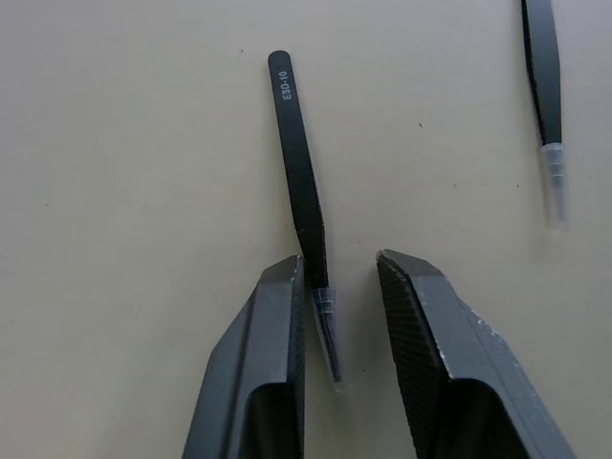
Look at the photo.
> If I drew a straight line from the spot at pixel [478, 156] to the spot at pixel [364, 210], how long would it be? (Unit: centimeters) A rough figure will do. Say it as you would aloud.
Four centimetres.
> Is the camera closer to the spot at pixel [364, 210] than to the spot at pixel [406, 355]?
No.
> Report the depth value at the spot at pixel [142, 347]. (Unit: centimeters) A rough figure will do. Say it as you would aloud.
Ten centimetres.
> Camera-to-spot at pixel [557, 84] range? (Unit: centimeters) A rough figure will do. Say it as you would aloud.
Eleven centimetres.
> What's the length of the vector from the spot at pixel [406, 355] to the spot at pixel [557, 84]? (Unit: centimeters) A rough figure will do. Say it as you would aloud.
Ten centimetres.
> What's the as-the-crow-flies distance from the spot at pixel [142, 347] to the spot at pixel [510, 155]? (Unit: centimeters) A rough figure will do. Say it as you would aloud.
Eleven centimetres.
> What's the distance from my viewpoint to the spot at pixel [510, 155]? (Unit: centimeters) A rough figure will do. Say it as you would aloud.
Eleven centimetres.
